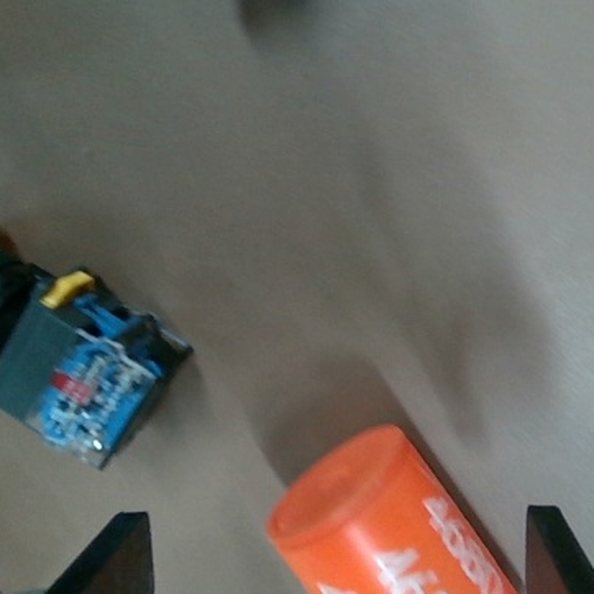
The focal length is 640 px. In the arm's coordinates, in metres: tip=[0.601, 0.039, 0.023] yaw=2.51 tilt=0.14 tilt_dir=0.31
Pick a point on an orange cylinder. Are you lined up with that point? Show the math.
Orange cylinder: pixel (419, 553)
Where the gripper would land: (343, 523)
Gap right in the picture ≈ 0.020 m
Gap up in the picture ≈ -0.005 m
Picture right, in the arm's axes = (cos(yaw), sin(yaw)) = (cos(2.51), sin(2.51)) = (-0.807, 0.590)
Picture up, in the arm's axes = (-sin(yaw), cos(yaw)) = (-0.590, -0.807)
Move = gap right * picture right + gap up * picture up = 0.020 * (-0.807, 0.590) + (-0.005) * (-0.590, -0.807) = (-0.013, 0.016) m
Goal = tip + move = (0.601, 0.039) + (-0.013, 0.016) = (0.588, 0.055) m
Length of the move = sqrt((-0.013)^2 + 0.016^2) = 0.021 m
Lined up (within 0.02 m)? 0.021 >= 0.02, so no
